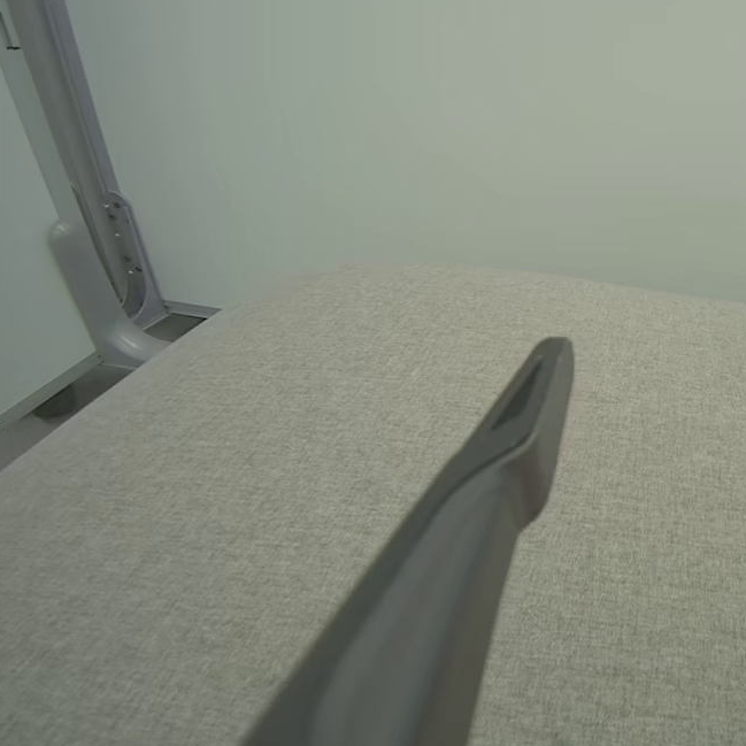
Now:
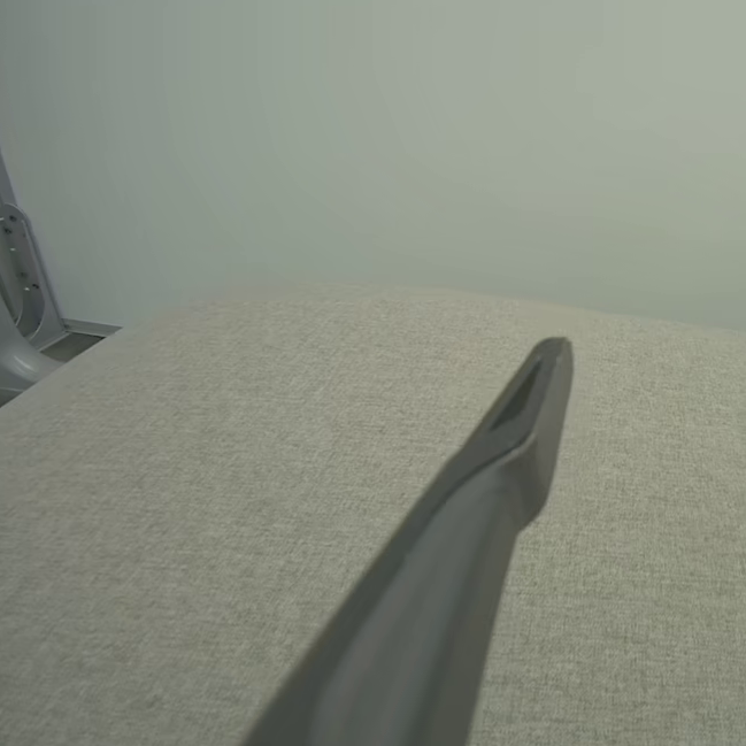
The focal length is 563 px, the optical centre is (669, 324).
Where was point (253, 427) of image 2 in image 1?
[354, 406]
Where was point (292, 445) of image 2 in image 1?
[392, 425]
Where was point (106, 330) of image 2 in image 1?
[205, 311]
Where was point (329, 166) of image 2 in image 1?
[405, 151]
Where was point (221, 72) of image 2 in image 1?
[303, 61]
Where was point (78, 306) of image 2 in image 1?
[177, 288]
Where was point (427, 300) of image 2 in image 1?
[509, 283]
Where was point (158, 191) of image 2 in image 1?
[246, 178]
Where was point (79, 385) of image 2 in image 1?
[188, 364]
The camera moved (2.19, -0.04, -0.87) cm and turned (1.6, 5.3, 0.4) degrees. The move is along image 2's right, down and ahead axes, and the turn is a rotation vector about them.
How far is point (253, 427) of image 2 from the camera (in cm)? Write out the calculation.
Match in image 1: (354, 406)
Lens distortion: too large to triangulate
Estimated depth ≈ 26.5 cm
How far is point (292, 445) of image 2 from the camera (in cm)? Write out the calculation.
Match in image 1: (392, 425)
Lens distortion: too large to triangulate
Estimated depth ≈ 25.9 cm
